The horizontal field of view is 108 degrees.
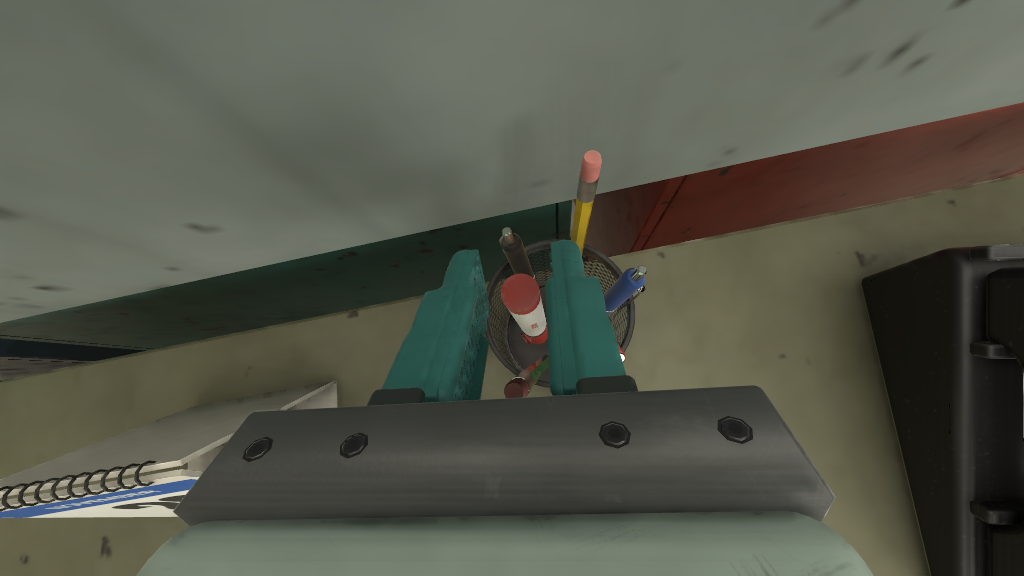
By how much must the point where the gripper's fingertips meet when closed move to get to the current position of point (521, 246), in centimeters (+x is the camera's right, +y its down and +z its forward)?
(0.2, -1.4, 2.3)

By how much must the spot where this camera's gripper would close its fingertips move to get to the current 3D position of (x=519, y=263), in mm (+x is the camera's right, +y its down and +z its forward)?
(1, -7, 34)

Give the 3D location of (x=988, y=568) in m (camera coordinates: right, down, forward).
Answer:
(0.265, 0.156, 0.208)

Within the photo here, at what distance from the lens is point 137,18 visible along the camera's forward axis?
10.1cm

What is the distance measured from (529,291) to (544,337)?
0.361 feet

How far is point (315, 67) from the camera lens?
0.12 m

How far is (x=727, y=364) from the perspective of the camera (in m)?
0.28

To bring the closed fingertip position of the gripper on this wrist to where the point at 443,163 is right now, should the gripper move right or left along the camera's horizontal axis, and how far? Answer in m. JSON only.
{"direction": "left", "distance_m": 0.036}

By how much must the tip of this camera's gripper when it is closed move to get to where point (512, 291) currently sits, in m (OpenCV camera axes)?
(-0.002, 0.007, 0.011)

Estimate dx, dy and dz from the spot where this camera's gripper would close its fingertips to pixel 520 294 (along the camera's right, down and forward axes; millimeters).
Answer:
(1, 8, 10)

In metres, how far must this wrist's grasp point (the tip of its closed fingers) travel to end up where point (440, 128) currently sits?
0.07

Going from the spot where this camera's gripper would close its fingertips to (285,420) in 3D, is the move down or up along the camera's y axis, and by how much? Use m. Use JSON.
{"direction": "down", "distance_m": 0.030}

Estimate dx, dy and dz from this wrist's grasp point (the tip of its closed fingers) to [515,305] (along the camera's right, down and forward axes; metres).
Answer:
(-0.001, 0.013, 0.009)

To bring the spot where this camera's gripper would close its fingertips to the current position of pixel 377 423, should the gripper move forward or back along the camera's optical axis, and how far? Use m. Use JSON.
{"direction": "back", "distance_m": 0.087}

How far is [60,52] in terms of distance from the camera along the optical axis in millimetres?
106

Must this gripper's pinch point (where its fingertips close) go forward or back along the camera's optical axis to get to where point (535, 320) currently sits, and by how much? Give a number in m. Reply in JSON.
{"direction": "forward", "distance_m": 0.039}

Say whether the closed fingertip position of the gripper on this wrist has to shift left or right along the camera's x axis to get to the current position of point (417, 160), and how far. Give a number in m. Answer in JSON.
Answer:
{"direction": "left", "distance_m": 0.048}

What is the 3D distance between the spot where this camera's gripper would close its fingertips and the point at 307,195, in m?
0.12
